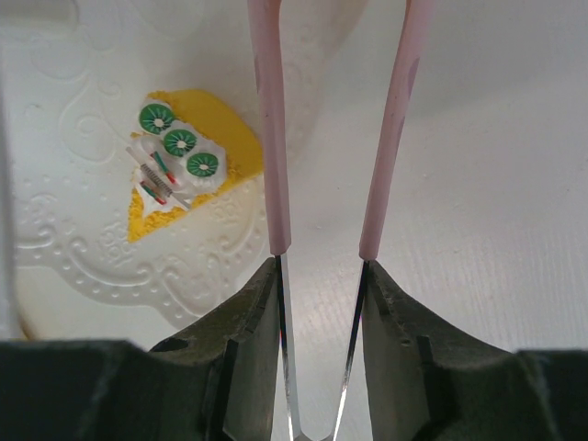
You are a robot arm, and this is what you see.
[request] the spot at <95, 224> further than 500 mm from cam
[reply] no
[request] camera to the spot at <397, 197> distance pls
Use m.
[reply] 0.205 m from the camera.
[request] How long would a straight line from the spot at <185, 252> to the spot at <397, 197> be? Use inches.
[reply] Around 4.9 in.
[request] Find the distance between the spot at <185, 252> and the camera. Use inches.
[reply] The spot at <185, 252> sits about 9.3 in away.
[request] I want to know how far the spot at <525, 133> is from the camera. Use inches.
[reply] 7.2 in, roughly.
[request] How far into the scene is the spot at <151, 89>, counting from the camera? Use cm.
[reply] Roughly 21.0 cm.
